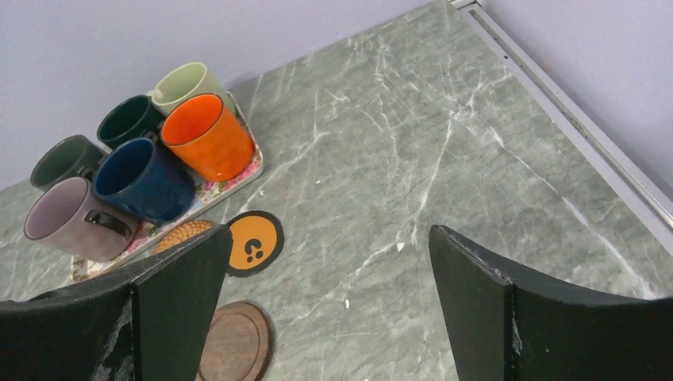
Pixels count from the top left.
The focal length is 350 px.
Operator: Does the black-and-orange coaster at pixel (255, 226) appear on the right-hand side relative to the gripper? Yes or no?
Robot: no
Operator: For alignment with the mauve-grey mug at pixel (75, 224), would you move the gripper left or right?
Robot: left
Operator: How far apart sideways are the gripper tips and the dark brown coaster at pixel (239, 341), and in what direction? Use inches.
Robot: 3.7 left
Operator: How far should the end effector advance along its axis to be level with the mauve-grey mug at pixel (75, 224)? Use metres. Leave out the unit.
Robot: 0.142
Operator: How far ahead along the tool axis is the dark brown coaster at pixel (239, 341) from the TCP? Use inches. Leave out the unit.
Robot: 0.7
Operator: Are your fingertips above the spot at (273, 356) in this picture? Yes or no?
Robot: yes
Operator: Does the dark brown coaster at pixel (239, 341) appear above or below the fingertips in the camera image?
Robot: below
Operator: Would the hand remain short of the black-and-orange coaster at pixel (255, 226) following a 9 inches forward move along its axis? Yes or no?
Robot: no
